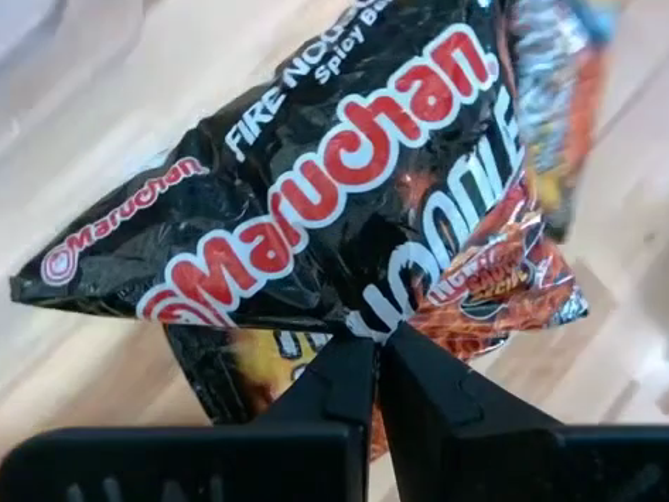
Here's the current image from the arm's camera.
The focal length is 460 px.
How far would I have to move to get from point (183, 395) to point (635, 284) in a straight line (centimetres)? about 29.1 cm
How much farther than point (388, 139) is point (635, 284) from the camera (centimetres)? about 21.8 cm
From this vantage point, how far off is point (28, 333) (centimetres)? about 19.9 cm
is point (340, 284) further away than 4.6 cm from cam yep
